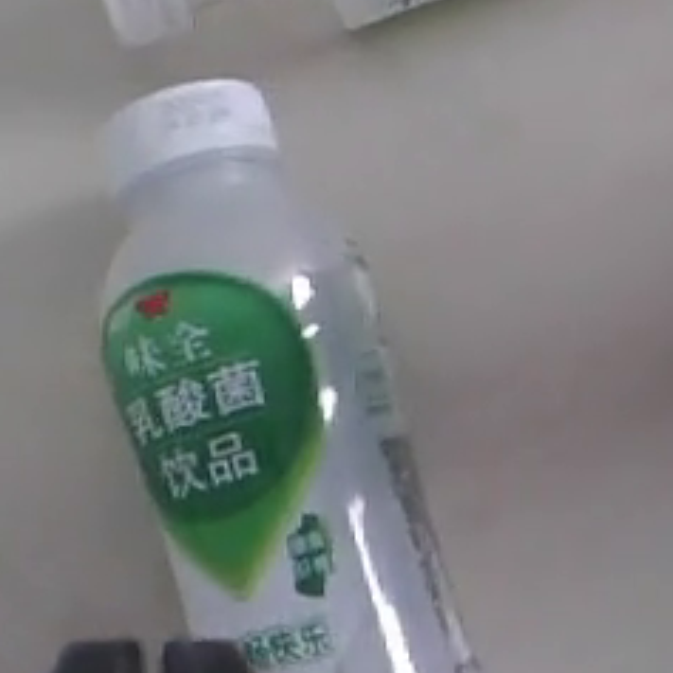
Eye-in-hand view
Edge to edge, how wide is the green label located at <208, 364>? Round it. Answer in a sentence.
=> The true width of the green label located at <208, 364> is 4 cm.
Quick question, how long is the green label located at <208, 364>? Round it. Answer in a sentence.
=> The longest visible dimension of the green label located at <208, 364> is 6 cm.
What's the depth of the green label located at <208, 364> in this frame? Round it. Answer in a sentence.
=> Relative to the camera, the green label located at <208, 364> sits at a depth of 28 cm.
